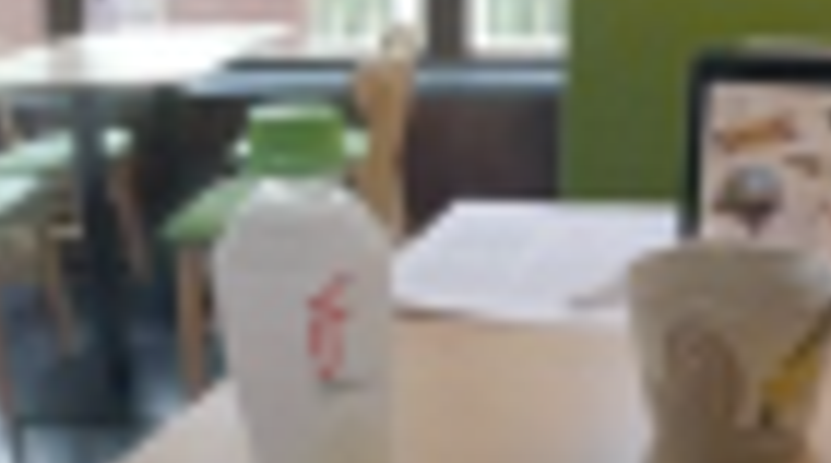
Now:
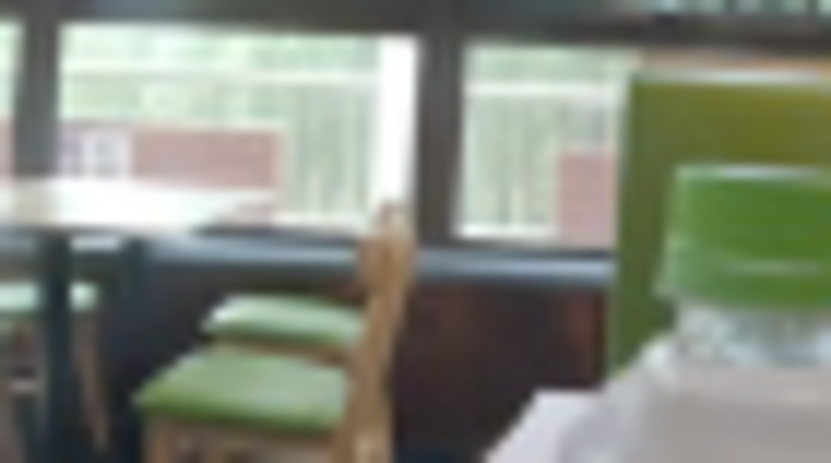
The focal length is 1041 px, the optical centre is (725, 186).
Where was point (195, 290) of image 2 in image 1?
[221, 124]
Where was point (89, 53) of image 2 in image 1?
out of view
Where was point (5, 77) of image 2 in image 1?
out of view
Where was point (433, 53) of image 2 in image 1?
out of view
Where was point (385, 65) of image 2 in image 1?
out of view
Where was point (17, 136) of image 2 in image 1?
out of view
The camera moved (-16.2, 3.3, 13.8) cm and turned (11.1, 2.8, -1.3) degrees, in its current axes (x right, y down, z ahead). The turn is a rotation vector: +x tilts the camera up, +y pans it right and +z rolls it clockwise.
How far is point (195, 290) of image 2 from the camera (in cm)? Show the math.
Match in image 1: (221, 124)
Lens distortion: too large to triangulate
Depth ≈ 278.2 cm
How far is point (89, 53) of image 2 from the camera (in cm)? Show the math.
Match in image 1: out of view, so can't triangulate
Depth ≈ 287.9 cm
